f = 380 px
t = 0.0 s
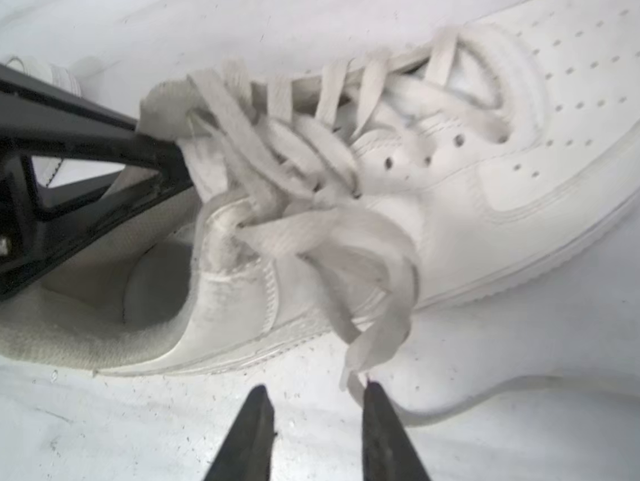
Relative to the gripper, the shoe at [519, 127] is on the right.
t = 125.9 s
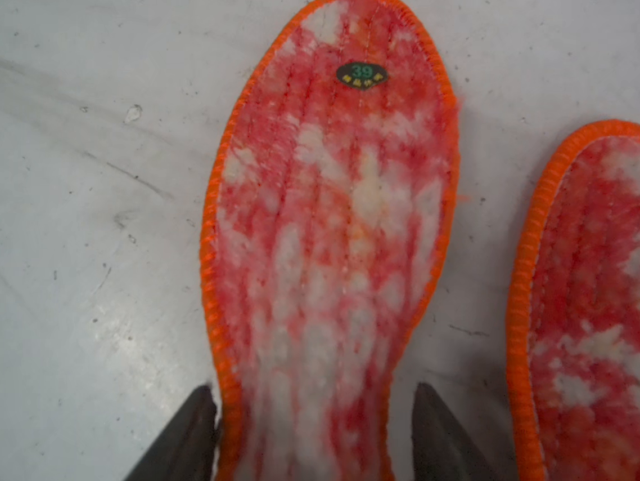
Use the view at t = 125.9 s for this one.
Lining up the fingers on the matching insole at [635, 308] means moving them 9.8 cm to the right and 0.5 cm up.
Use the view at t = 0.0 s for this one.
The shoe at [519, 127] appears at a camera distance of 13.5 cm.
